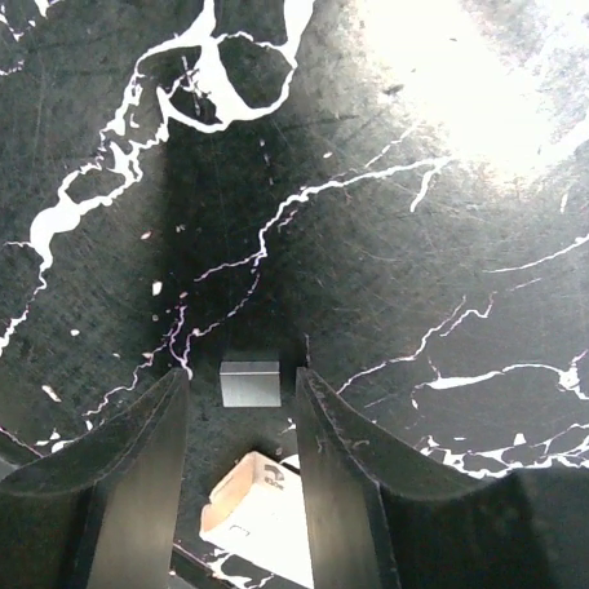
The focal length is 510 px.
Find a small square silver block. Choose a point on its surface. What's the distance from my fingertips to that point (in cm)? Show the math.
Where the fingertips would meet: at (241, 382), depth ≈ 14.9 cm
Small square silver block: at (249, 384), depth ≈ 14.7 cm
Ahead = object depth - fingertip depth = 14.7 - 14.9 = -0.2 cm
Right of the fingertips ≈ 0.3 cm
Down from the fingertips ≈ 0.0 cm
Distance = sqrt(ahead^2 + right^2 + down^2) = sqrt((-0.2)^2 + 0.3^2 + 0.0^2) = 0.4 cm
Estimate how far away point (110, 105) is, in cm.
11.5
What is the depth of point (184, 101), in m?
0.114
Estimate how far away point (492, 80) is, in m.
0.107
